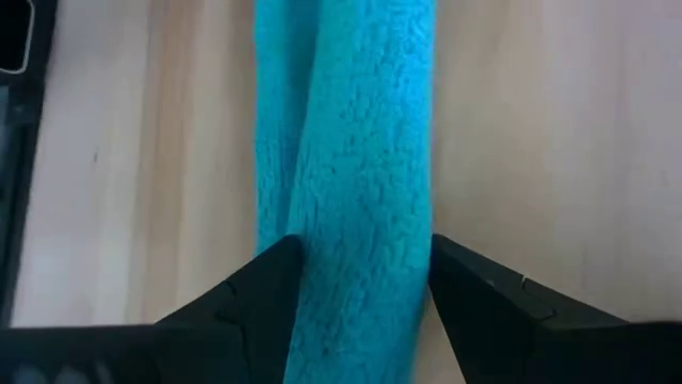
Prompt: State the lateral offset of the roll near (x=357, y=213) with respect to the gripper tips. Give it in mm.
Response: 6 to the left

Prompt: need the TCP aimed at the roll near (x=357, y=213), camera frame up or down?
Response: up

